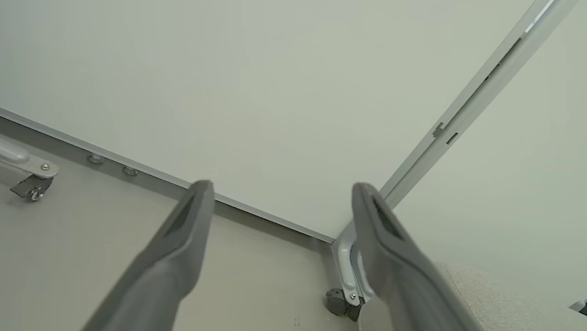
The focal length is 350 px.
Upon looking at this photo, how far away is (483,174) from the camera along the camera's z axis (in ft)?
3.037

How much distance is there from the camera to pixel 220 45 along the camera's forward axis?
0.682 metres

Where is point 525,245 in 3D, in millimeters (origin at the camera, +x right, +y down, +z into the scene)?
(708, 245, 1080)

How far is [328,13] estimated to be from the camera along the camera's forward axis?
0.679 m

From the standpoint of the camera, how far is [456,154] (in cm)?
88.5

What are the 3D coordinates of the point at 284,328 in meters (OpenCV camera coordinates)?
(-0.018, 0.354, 0.743)

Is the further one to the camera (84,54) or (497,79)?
(497,79)

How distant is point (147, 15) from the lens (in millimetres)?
634

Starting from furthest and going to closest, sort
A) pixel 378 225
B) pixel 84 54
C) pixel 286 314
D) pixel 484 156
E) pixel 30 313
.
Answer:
pixel 484 156, pixel 286 314, pixel 84 54, pixel 30 313, pixel 378 225

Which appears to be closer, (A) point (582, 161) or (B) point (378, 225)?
(B) point (378, 225)

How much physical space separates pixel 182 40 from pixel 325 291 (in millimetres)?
694

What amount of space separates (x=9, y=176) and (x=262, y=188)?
0.535 meters

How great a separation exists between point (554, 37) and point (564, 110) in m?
0.193

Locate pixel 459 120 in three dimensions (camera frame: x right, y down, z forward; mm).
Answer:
(390, -106, 841)

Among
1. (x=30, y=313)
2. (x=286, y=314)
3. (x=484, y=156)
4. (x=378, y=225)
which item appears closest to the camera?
(x=378, y=225)

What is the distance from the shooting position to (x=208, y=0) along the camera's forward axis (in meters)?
0.636

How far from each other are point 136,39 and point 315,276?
0.711 m

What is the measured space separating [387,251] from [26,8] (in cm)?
78.6

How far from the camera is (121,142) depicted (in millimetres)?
759

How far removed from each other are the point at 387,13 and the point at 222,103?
376 mm

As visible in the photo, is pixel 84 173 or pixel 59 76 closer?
pixel 59 76

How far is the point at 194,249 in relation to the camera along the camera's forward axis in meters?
0.082

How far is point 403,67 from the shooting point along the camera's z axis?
75.5cm
